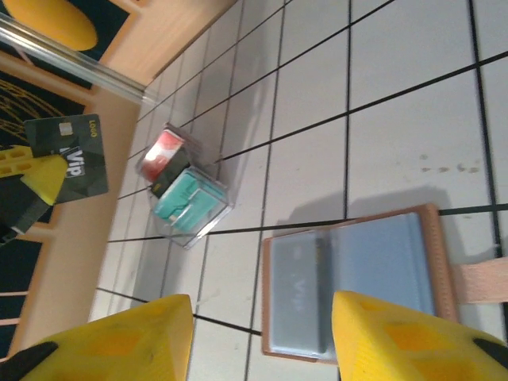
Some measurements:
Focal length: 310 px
[request] Could you work out how far sideways the hand must move to line up with the dark VIP card at (74, 155)?
[reply] Left 15.8 cm
[request] how far from the grey slab at (298, 290) are the gripper tips right now
[reply] ~17.5 cm
